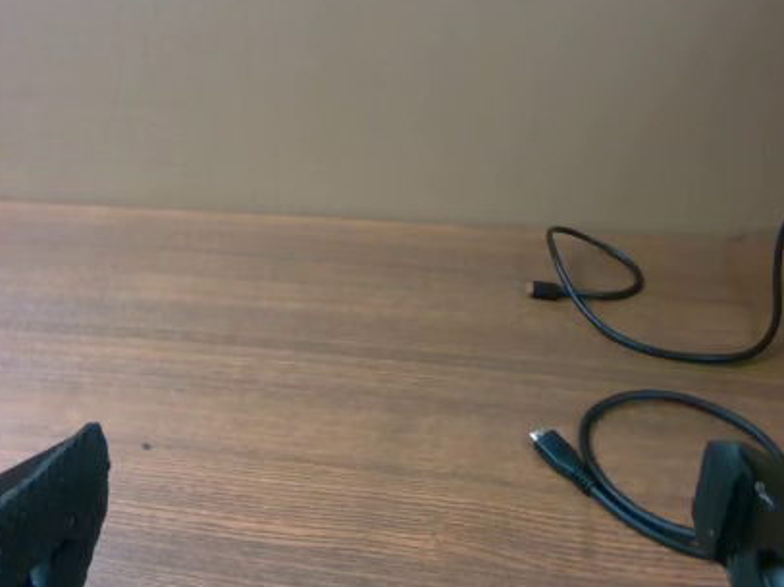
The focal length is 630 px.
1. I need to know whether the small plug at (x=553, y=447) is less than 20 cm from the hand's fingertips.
Nope
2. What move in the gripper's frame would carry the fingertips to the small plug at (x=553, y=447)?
7.7 cm to the right, then 17.6 cm down, then 19.5 cm forward
